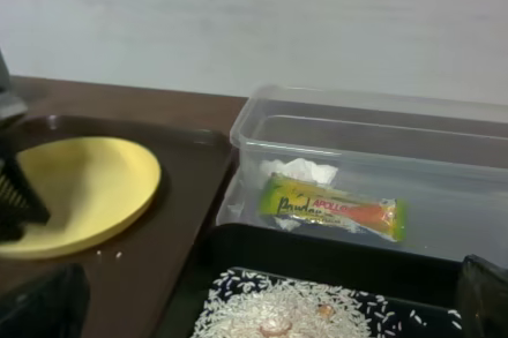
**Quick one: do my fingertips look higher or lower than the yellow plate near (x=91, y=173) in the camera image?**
lower

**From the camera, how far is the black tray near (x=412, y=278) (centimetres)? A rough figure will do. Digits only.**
28

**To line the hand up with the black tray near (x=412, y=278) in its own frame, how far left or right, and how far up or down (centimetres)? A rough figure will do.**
11 right, 13 down

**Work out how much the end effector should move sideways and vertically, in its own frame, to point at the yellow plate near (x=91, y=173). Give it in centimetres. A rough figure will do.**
20 left, 12 down

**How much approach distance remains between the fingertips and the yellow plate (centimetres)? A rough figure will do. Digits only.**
30

